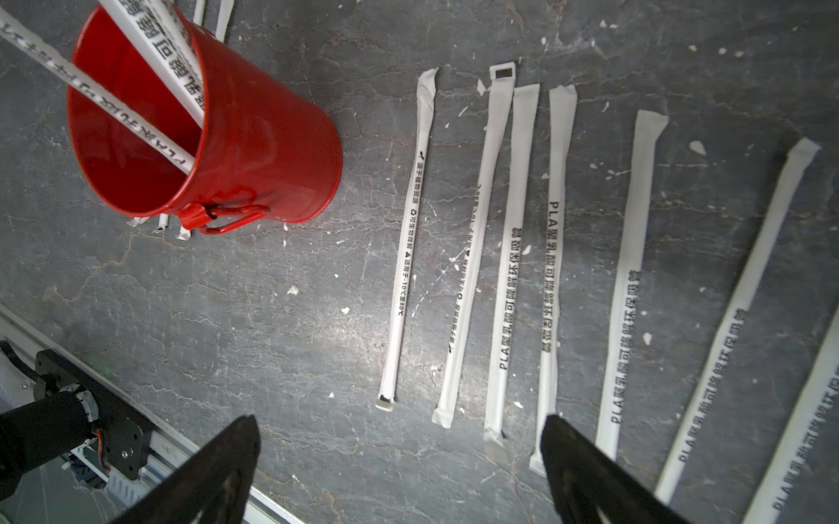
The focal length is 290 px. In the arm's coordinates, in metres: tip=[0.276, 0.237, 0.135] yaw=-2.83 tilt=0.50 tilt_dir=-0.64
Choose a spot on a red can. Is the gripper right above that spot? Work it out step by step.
Red can: at (266, 146)
Where the gripper would land: (456, 328)
Gap right in the image ≈ -0.092 m
Gap up in the image ≈ 0.104 m
Image right, in the arm's axes = (cos(yaw), sin(yaw)) = (cos(-2.83), sin(-2.83)) = (-0.952, -0.307)
Image up, in the arm's axes = (-sin(yaw), cos(yaw)) = (0.307, -0.952)
Move = gap right · image right + gap up · image up = -0.092 · (-0.952, -0.307) + 0.104 · (0.307, -0.952) = (0.120, -0.071) m
Goal = tip + move = (0.276, 0.237) + (0.120, -0.071) = (0.396, 0.166) m
Length of the move = √(0.120² + (-0.071)²) = 0.139 m
Lined up (within 0.02 m)? 0.139 ≥ 0.02, so no
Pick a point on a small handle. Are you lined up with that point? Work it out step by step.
Small handle: at (254, 212)
Where the gripper would land: (456, 328)
Gap right in the image ≈ -0.105 m
Gap up in the image ≈ 0.072 m
Image right, in the arm's axes = (cos(yaw), sin(yaw)) = (cos(-2.83), sin(-2.83)) = (-0.952, -0.307)
Image up, in the arm's axes = (-sin(yaw), cos(yaw)) = (0.307, -0.952)
Move = gap right · image right + gap up · image up = -0.105 · (-0.952, -0.307) + 0.072 · (0.307, -0.952) = (0.122, -0.036) m
Goal = tip + move = (0.276, 0.237) + (0.122, -0.036) = (0.398, 0.201) m
Length of the move = √(0.122² + (-0.036)²) = 0.127 m
Lined up (within 0.02 m)? 0.127 ≥ 0.02, so no
